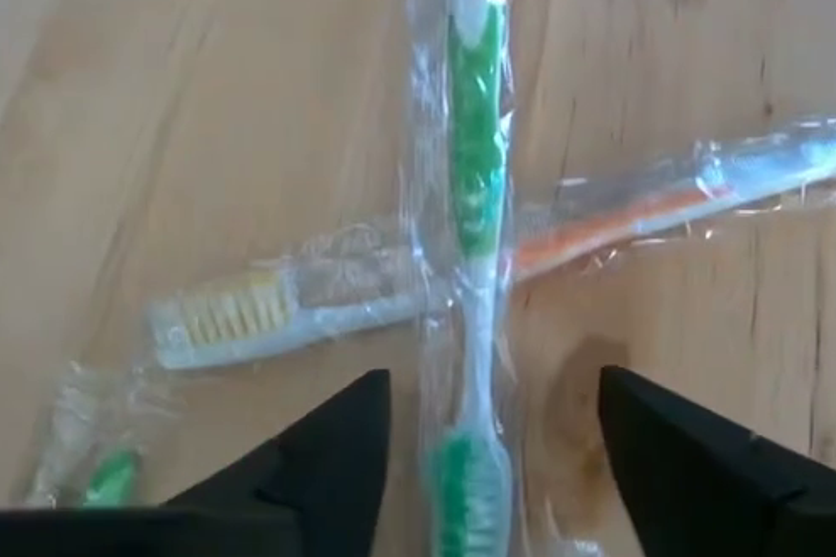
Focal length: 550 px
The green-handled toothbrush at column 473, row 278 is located 3 cm from the end effector's fingertips.
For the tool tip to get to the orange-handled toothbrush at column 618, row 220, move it 3 cm right, 3 cm up and 3 cm forward.
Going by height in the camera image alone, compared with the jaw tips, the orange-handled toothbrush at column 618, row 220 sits higher.
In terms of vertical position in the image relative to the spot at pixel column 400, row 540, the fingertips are further up.
